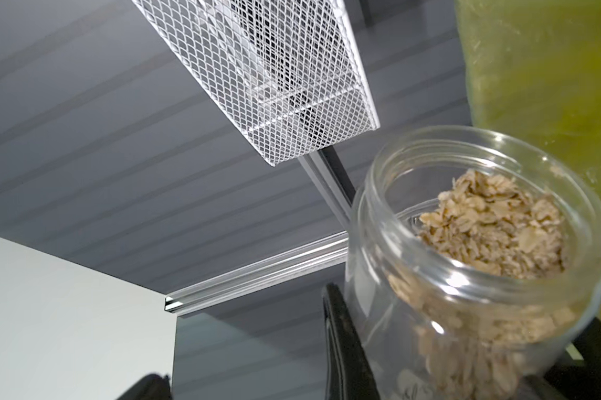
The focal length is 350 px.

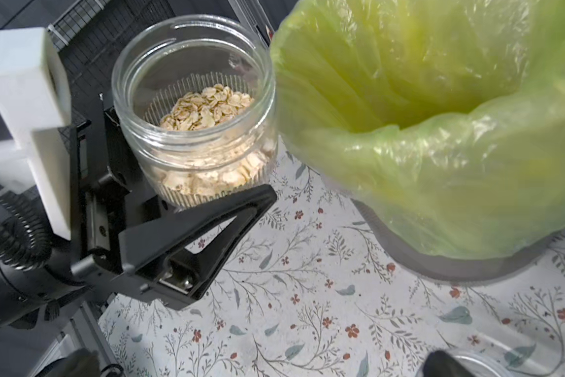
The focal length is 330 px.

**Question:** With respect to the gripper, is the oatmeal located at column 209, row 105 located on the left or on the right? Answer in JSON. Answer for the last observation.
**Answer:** {"answer": "left"}

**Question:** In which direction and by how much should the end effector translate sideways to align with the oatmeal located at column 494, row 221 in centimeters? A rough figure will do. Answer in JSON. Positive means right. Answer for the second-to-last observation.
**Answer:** {"right_cm": 5}

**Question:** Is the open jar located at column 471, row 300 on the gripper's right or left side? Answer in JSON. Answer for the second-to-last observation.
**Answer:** {"answer": "right"}

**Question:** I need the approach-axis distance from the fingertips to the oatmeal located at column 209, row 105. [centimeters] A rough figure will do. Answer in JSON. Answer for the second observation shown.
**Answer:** {"answer_cm": 11}

